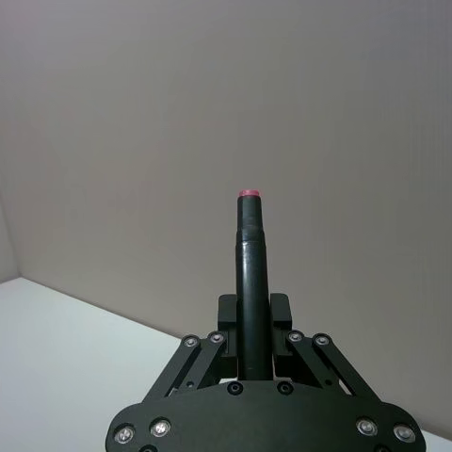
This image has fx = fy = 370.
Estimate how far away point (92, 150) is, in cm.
50.1
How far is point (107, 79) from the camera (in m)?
0.441
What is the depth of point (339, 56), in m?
0.262
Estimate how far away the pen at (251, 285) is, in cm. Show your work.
True size ≈ 1.4 cm
Edge pixels: (236, 285), (267, 285)
Size in pixels = 267 - 236 = 31 px
Depth = focal length × true size / size in pixels = 370 × 1.4 / 31 = 16.7 cm
